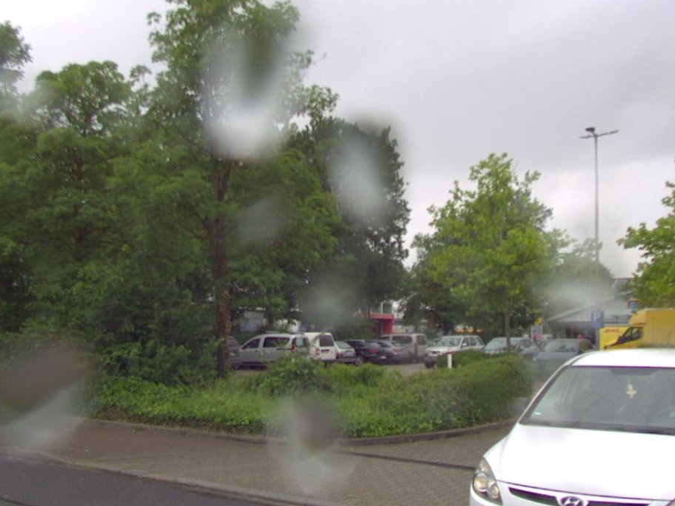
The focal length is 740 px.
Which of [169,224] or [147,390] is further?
[169,224]

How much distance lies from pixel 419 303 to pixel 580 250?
27.9 metres

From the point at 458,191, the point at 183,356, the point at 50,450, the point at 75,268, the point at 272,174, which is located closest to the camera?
the point at 50,450

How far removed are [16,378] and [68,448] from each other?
5.24 metres

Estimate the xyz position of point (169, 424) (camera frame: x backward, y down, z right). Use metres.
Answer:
(-11.95, 2.77, -2.81)

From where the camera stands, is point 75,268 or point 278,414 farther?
point 75,268

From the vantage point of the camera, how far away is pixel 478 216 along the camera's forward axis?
31.2m

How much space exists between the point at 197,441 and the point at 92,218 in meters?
6.58

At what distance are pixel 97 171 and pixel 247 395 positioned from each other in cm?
838

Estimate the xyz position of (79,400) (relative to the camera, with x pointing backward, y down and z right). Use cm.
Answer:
(-1359, 271, -490)

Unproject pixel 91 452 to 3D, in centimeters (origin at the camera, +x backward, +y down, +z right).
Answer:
(-1039, 282, -360)

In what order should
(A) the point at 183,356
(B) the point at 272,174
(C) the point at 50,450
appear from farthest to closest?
(B) the point at 272,174, (A) the point at 183,356, (C) the point at 50,450

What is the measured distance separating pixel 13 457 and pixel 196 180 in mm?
5388

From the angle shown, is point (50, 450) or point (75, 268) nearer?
point (50, 450)

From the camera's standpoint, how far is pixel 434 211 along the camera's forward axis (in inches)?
1187

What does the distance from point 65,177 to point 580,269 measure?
62.1ft

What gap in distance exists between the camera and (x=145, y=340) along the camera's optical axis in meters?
14.3

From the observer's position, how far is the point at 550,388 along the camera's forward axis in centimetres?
622

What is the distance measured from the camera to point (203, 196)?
13343 millimetres

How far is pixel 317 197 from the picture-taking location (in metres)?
13.7

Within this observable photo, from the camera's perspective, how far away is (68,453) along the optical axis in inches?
406

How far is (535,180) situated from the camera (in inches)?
1207

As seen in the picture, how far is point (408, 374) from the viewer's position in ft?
38.7
